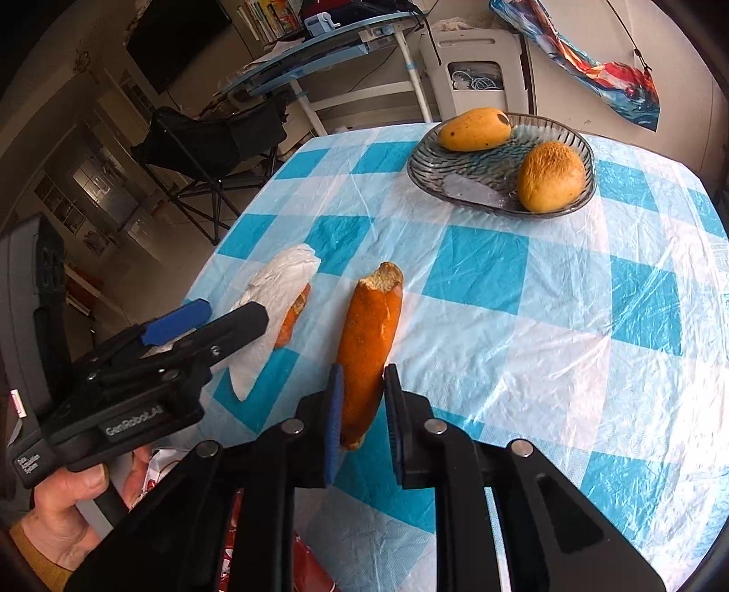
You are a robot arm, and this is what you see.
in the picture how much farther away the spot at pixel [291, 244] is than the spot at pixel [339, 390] 0.114 m
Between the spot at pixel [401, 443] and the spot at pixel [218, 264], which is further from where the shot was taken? the spot at pixel [218, 264]
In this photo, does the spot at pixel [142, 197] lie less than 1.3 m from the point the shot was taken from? no
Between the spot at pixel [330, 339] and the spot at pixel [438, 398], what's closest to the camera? the spot at pixel [438, 398]
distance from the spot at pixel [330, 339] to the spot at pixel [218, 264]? 0.164 m
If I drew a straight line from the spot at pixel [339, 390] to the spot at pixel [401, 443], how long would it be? 0.037 m
